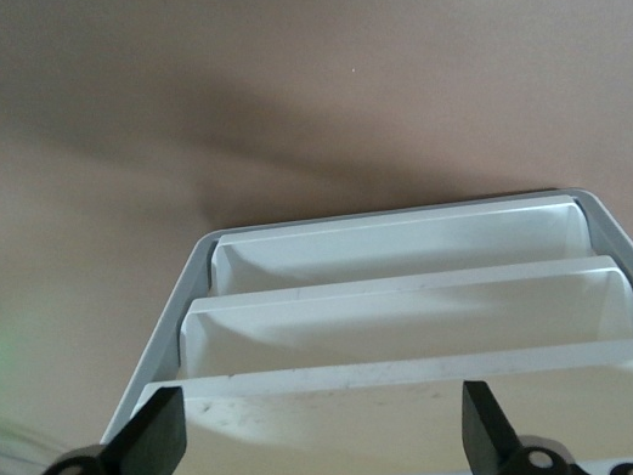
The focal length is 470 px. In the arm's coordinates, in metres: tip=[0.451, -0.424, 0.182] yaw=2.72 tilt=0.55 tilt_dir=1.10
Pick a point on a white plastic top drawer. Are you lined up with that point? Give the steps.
White plastic top drawer: pixel (448, 386)
Where the gripper would land: (346, 142)
Offset right in the picture ~ 0.049 m
Offset up in the picture ~ -0.037 m
Picture right, in the arm's axes = (cos(yaw), sin(yaw)) = (cos(2.72), sin(2.72)) = (-0.912, 0.409)
Picture up, in the arm's axes = (-sin(yaw), cos(yaw)) = (-0.409, -0.912)
Move = offset right * picture right + offset up * picture up = 0.049 * (-0.912, 0.409) + (-0.037) * (-0.409, -0.912) = (-0.030, 0.054) m
Goal = tip + move = (0.451, -0.424) + (-0.030, 0.054) = (0.421, -0.370) m
Length of the move = sqrt((-0.030)**2 + 0.054**2) = 0.062 m
Lined up (within 0.02 m)? 0.062 >= 0.02, so no
